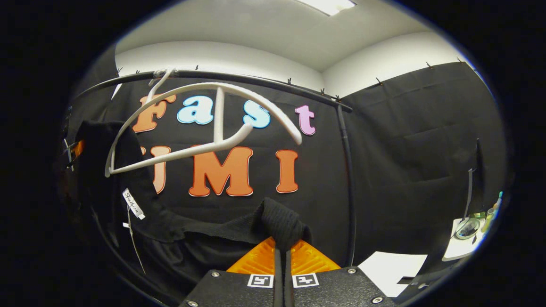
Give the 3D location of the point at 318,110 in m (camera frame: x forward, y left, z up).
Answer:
(1.252, -0.399, 0.441)

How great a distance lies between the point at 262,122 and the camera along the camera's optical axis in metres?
1.027

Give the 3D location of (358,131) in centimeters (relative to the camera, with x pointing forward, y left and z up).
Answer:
(114.7, -73.6, 22.8)

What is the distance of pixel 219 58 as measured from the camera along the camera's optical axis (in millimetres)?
1368

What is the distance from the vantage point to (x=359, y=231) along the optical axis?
91.1cm

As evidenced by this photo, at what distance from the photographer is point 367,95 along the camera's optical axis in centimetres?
108.5

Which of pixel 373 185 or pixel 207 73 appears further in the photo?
pixel 373 185

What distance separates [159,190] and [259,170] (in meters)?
0.621

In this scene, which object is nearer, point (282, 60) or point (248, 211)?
point (248, 211)

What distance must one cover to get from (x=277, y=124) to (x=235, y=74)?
821 millimetres

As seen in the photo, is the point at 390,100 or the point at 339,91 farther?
the point at 339,91

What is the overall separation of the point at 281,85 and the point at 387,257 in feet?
3.586

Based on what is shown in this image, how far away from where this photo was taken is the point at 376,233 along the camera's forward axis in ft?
2.559

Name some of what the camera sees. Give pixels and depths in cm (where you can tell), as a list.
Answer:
- rail (241, 79): 25.7 cm
- small tag (133, 203)

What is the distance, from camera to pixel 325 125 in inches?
48.63

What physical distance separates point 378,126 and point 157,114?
1584 millimetres

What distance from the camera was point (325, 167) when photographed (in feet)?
3.651

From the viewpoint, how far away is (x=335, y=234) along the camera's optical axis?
0.970m
